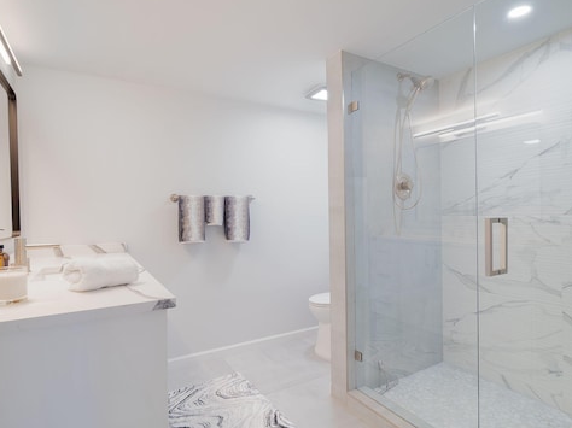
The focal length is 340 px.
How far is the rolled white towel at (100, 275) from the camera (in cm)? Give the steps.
Opposite edges: (63, 277), (139, 266)
Physical size: about 29.8 cm
Size in the image = sqrt((139 - 63)^2 + (277 - 266)^2) = 77 px
Distance = focal length * physical size / size in the image = 340 * 29.8 / 77 = 131.6 cm
